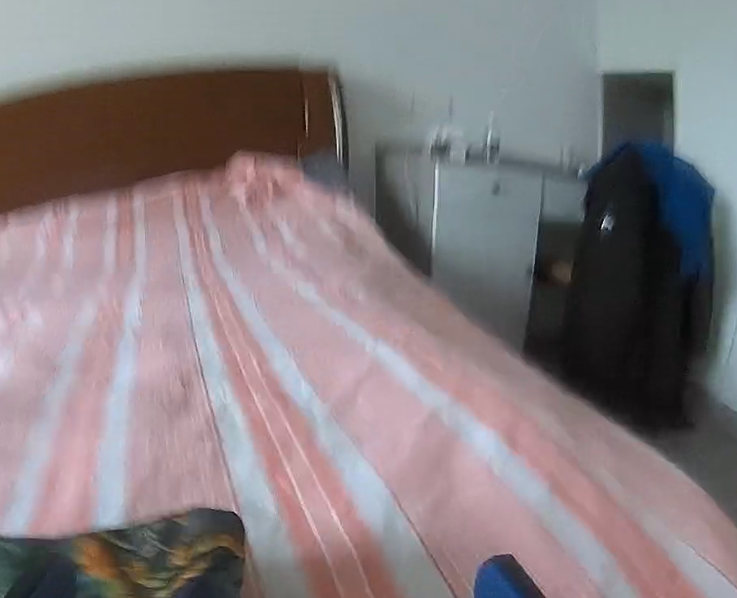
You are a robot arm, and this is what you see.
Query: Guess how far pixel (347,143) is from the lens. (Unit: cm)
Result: approximately 185.7cm
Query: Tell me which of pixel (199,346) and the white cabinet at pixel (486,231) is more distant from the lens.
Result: the white cabinet at pixel (486,231)
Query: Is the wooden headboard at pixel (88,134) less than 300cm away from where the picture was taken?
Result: yes
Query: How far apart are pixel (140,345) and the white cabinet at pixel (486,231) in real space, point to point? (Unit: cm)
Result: approximately 132.5cm
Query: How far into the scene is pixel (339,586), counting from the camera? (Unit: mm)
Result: approximately 238mm
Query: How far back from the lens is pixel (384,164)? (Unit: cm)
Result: approximately 192.4cm
